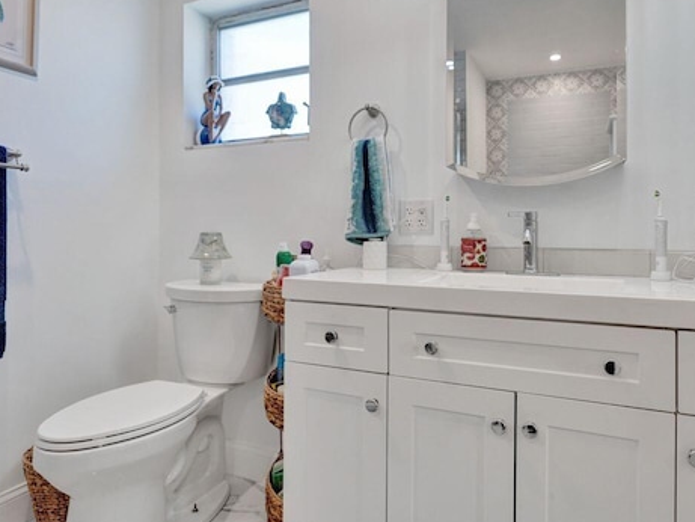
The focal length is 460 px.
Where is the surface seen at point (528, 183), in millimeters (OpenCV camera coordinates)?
(583, -250, 1421)

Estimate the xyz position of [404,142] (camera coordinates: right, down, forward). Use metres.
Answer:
(0.21, -0.43, 1.64)

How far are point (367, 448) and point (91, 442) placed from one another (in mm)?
729

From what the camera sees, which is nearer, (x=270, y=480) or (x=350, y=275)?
(x=350, y=275)

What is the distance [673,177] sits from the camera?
4.09 ft

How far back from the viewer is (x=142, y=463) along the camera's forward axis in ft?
4.62

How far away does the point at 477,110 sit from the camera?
4.89 ft

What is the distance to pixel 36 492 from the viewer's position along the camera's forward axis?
65.3 inches

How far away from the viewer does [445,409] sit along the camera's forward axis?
3.54 feet

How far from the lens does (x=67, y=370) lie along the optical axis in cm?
189

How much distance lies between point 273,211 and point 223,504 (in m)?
1.14

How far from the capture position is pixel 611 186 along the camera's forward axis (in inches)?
52.3

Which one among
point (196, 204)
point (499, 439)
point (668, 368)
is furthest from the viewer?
point (196, 204)

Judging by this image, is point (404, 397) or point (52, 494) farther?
point (52, 494)

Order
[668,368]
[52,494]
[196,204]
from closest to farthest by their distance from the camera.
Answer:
[668,368] → [52,494] → [196,204]

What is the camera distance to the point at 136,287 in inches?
84.7

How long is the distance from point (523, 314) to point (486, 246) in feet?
1.80

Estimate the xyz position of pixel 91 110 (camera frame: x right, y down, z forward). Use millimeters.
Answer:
(-1015, -604, 1928)

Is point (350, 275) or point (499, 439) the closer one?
point (499, 439)

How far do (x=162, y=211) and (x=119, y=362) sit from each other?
0.68 m

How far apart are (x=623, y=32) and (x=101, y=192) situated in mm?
1992

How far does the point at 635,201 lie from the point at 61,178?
2008mm

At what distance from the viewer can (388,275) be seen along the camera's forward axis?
1392 mm
